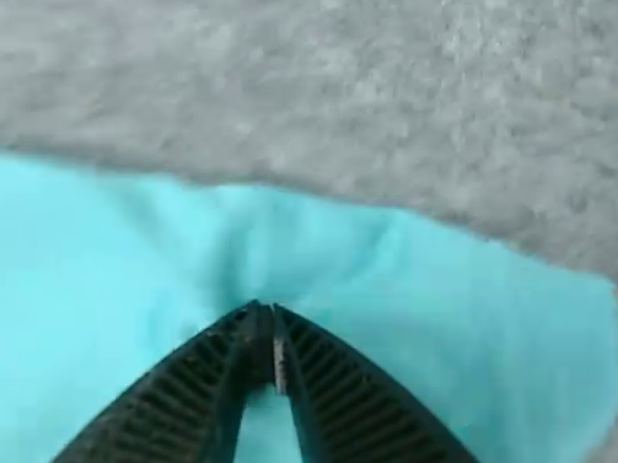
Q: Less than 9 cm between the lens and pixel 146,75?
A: no
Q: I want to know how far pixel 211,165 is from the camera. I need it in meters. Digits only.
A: 0.131
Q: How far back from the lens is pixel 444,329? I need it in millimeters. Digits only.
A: 130
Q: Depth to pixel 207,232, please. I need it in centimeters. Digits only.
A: 12.4
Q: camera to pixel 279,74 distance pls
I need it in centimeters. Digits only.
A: 12.8
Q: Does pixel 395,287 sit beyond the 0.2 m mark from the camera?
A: no
